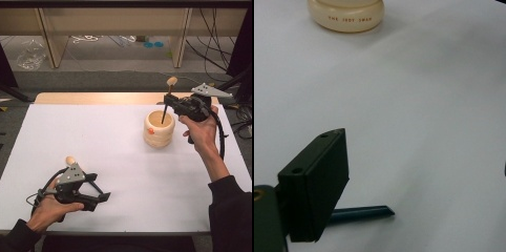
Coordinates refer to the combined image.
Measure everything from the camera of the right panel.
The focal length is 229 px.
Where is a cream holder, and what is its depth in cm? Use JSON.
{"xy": [346, 15], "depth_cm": 27.6}
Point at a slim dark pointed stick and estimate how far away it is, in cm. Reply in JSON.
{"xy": [362, 213], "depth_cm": 14.7}
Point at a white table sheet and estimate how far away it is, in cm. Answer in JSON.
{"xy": [423, 105], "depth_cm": 23.2}
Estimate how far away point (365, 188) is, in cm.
16.5
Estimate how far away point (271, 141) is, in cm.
17.9
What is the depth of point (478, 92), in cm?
25.9
